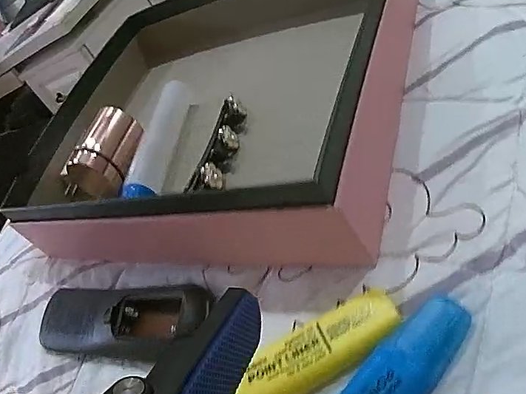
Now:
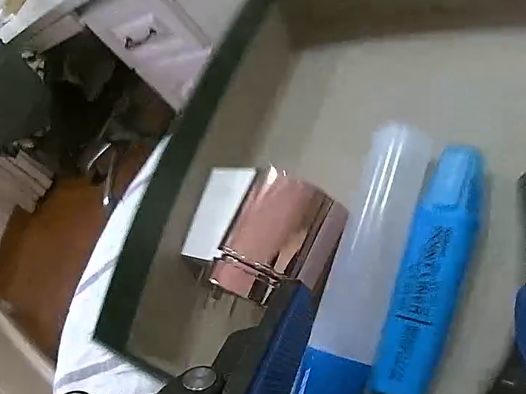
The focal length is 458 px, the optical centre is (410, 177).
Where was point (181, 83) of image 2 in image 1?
hidden
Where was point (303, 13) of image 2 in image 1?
[152, 42]
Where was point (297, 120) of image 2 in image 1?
[139, 104]
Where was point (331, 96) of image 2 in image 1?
[160, 88]
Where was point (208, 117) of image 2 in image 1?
[87, 99]
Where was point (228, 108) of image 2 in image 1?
[100, 96]
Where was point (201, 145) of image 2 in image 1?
[80, 115]
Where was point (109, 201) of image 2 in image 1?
hidden
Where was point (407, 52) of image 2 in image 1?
[204, 57]
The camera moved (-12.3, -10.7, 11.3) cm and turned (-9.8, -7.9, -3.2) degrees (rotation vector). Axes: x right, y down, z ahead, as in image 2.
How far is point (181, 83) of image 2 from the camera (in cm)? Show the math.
In image 1: hidden, so can't triangulate
Estimated depth ≈ 94.5 cm
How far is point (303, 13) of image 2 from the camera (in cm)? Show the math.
In image 1: (152, 42)
Lens distortion: too large to triangulate
Estimated depth ≈ 27.3 cm
